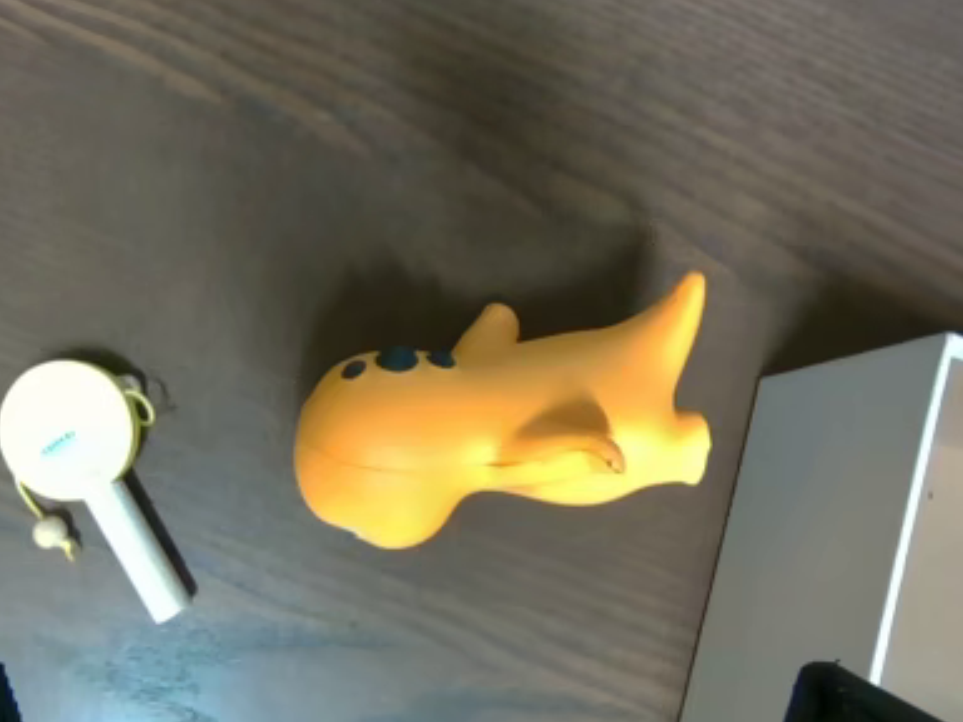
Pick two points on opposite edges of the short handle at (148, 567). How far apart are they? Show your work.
Actual span ~ 5.1 cm
Endpoints: (103, 489), (175, 613)
Span in pixels = sqrt((175 - 103)**2 + (613 - 489)**2) = 143 px
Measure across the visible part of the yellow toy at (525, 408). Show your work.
Actual span ~ 13.1 cm
Endpoints: (293, 460), (678, 375)
Span in pixels = sqrt((678 - 293)**2 + (460 - 375)**2) = 394 px
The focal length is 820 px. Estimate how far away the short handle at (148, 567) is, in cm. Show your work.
Distance = focal length * actual span / span in pixels = 820 * 5.1 / 143 = 29.2 cm
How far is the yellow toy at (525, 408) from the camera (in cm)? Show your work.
Distance = focal length * actual span / span in pixels = 820 * 13.1 / 394 = 27.3 cm
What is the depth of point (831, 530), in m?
0.27
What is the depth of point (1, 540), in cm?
29.9
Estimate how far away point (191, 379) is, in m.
0.31
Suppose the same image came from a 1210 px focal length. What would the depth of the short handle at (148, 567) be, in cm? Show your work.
Distance = focal length * actual span / span in pixels = 1210 * 5.1 / 143 = 43.2 cm
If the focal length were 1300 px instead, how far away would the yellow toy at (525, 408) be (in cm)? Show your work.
Distance = focal length * actual span / span in pixels = 1300 * 13.1 / 394 = 43.2 cm
